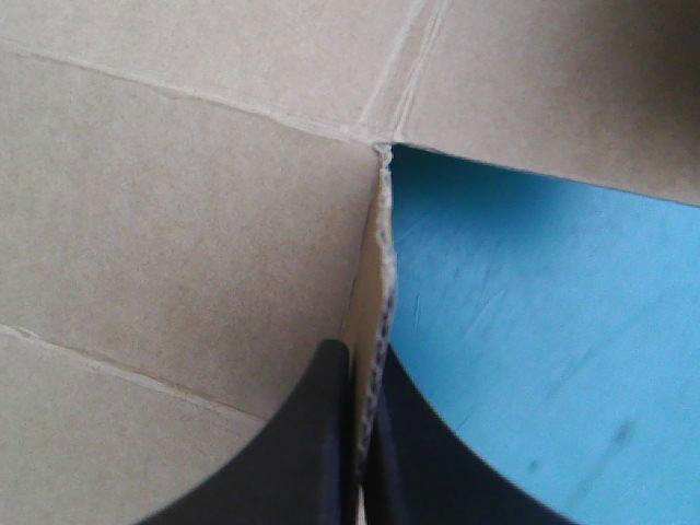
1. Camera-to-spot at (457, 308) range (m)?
0.223 m
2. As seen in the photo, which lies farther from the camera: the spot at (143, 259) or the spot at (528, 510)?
the spot at (143, 259)
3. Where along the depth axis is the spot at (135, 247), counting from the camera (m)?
0.226 m
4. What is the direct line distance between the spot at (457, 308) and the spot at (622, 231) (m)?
0.074 m
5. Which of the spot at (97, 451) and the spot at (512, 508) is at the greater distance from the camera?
the spot at (97, 451)
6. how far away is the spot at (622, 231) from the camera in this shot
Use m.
0.222 m
